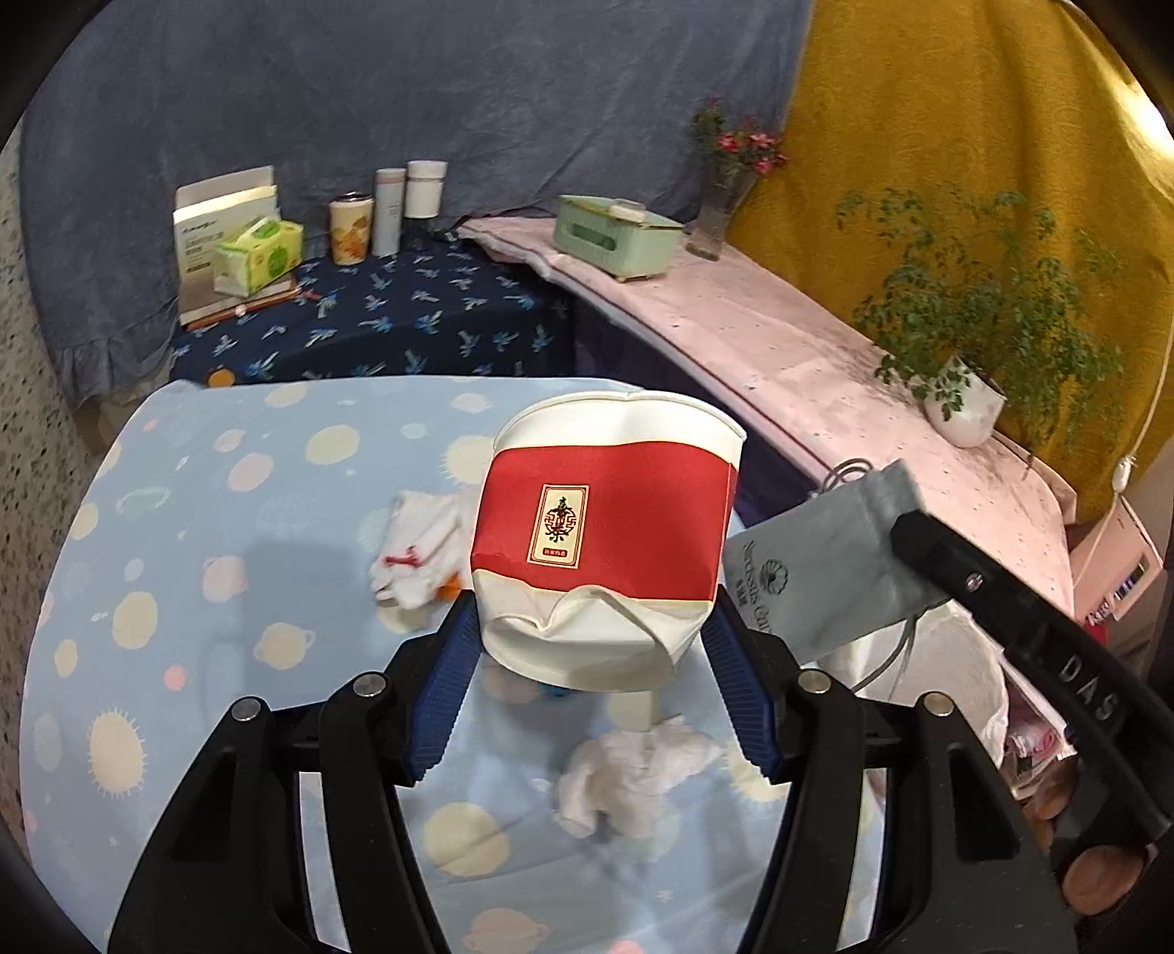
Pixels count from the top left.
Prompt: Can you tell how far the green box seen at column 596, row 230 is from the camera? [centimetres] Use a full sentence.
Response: Measured from the camera, the green box seen at column 596, row 230 is 66.5 centimetres away.

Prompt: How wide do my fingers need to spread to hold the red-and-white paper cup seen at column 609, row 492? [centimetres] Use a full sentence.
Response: To fit around the red-and-white paper cup seen at column 609, row 492, the fingers should spread 7.0 centimetres.

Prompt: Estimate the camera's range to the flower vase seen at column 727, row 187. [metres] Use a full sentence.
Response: Relative to the camera, the flower vase seen at column 727, row 187 sits at a depth of 0.930 metres.

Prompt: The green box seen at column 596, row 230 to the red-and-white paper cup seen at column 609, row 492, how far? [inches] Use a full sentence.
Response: Taking depth into account, the green box seen at column 596, row 230 and the red-and-white paper cup seen at column 609, row 492 are 26.5 inches apart.

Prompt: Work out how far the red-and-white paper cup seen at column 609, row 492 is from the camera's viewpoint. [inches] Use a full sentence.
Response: In this image, the depth of the red-and-white paper cup seen at column 609, row 492 is roughly 5.1 inches.

